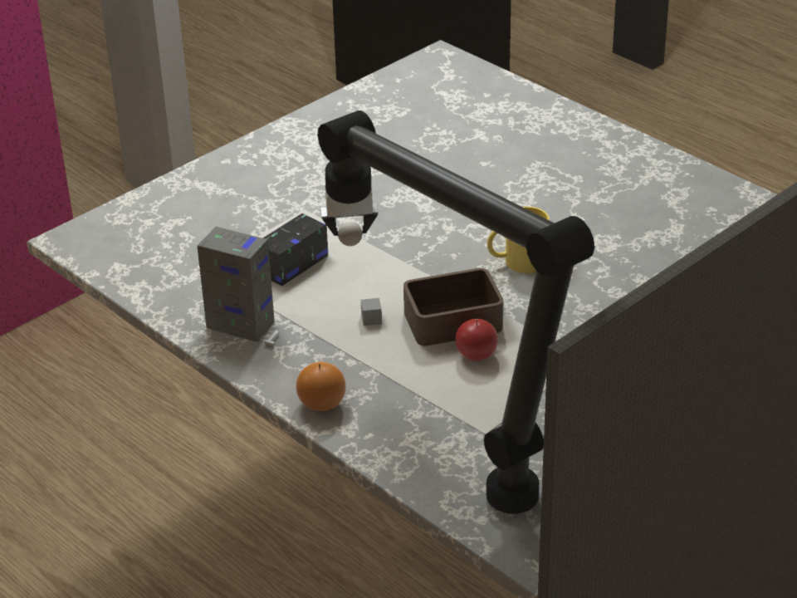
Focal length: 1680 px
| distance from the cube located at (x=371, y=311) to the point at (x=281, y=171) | 0.5m |
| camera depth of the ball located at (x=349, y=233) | 2.7m |
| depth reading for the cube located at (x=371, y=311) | 2.9m |
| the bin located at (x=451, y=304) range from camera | 3.0m |
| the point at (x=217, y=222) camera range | 3.2m |
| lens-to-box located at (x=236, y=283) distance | 2.8m |
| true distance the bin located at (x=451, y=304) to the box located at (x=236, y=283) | 0.4m |
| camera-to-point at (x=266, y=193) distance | 3.3m |
